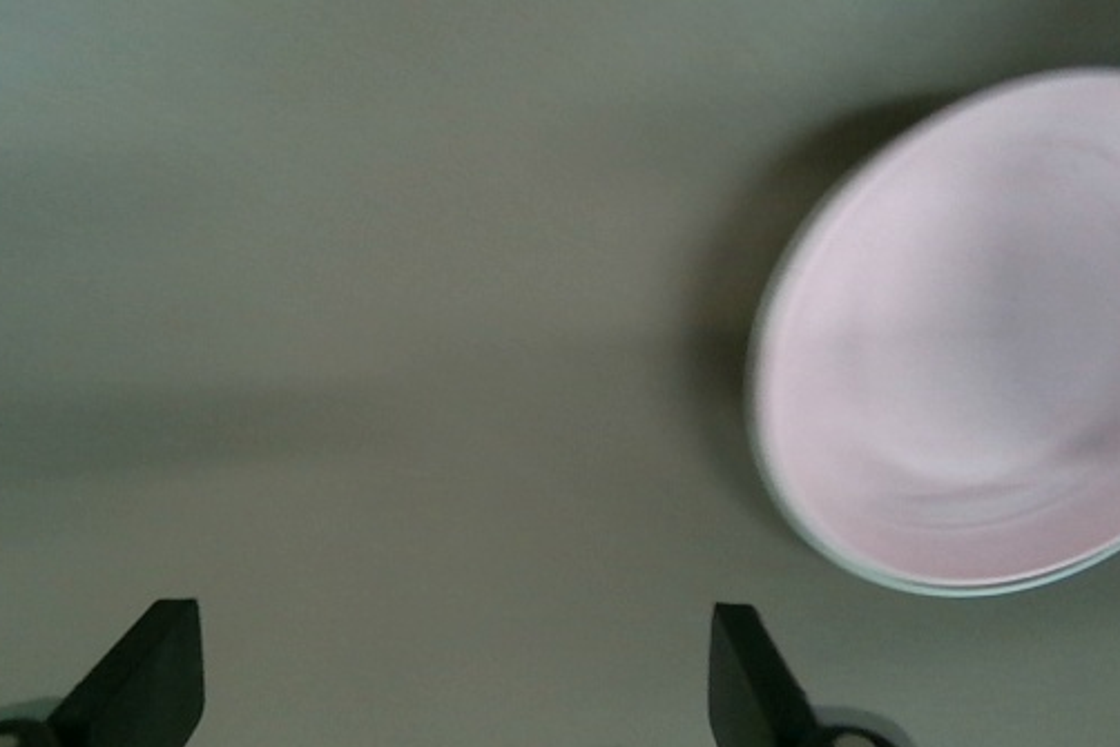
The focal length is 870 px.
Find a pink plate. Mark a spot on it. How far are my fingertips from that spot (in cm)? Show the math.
Where the fingertips would meet: at (454, 655), depth ≈ 16.4 cm
Pink plate: at (985, 346), depth ≈ 33.7 cm
Ahead = object depth − fingertip depth = 33.7 − 16.4 = 17.3 cm
Right of the fingertips ≈ 19.7 cm
Down from the fingertips ≈ -5.5 cm
Total distance = √(ahead² + right² + down²) = √(17.3² + 19.7² + (-5.5)²) = 26.8 cm
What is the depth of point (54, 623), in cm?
35.5
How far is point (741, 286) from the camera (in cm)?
33.8
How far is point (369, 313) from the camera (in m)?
0.33
